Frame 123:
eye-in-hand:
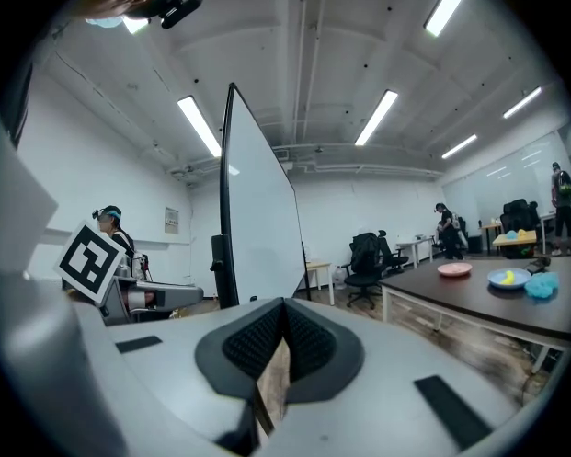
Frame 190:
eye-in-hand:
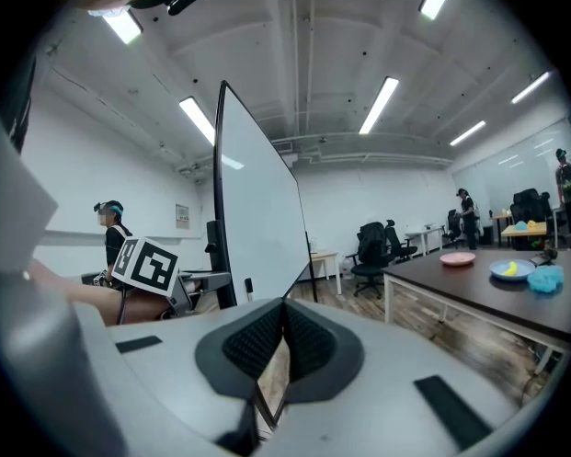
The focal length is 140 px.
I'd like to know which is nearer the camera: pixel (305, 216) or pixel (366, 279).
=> Pixel (366, 279) is in front.
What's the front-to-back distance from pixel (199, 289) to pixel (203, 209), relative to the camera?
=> Just about 3.15 m.
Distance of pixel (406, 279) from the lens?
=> The depth is 0.71 m.
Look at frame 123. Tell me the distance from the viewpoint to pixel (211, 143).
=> It's roughly 1.79 m from the lens.
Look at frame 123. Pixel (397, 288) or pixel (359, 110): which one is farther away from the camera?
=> The more distant is pixel (359, 110).
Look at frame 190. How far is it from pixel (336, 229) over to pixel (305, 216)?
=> It comes to 0.81 m.
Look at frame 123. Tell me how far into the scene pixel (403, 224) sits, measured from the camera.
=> Somewhere near 3.29 m.
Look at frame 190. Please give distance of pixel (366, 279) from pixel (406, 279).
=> Just about 2.17 m.
